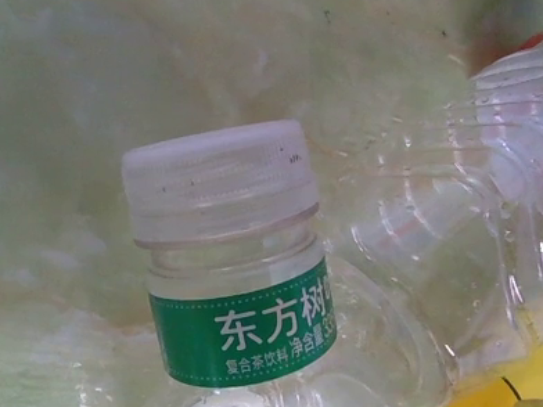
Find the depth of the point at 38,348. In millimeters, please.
The point at 38,348 sits about 125 mm away.

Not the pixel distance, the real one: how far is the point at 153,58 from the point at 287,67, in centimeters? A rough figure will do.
Around 4 cm, point to point.

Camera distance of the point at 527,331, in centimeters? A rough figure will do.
About 14 cm from the camera.

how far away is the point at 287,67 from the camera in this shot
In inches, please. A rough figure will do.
Its depth is about 6 in.

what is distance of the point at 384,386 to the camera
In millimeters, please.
Somewhere near 119 mm.

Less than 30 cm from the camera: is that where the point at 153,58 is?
yep

